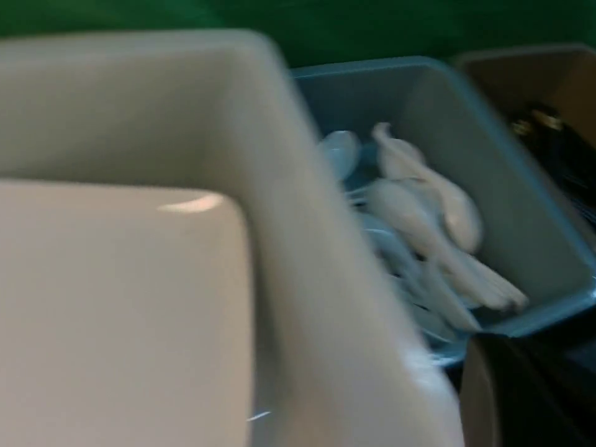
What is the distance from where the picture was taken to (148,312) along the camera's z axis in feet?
1.31

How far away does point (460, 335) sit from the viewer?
45.3cm

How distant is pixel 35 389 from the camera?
0.36 metres

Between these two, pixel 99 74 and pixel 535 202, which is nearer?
pixel 99 74

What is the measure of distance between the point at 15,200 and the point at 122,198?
0.07 metres

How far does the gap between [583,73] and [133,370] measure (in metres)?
0.59

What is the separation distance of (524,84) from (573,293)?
27.6 cm

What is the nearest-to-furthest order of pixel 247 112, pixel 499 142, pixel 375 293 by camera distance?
pixel 375 293 < pixel 247 112 < pixel 499 142

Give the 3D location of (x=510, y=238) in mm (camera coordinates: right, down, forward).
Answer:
(196, 14, 521)

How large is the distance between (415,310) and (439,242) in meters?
0.06

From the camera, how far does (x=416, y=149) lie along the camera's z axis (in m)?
0.56

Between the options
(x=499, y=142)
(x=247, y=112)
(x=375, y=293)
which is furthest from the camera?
(x=499, y=142)

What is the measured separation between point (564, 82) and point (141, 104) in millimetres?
502

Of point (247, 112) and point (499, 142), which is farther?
point (499, 142)

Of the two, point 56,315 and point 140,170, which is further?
point 140,170

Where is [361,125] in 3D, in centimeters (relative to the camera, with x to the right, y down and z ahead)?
(6.4, -9.9, 57.0)

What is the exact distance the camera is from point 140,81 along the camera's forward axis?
0.40 meters

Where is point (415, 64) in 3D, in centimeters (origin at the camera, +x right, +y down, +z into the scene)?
(11.1, -15.1, 53.7)

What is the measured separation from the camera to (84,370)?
14.57 inches

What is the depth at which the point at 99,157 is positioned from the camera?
0.44 meters

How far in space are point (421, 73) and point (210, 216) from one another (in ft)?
0.86

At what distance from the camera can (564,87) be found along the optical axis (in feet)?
2.21

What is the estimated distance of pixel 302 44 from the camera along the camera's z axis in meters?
0.47
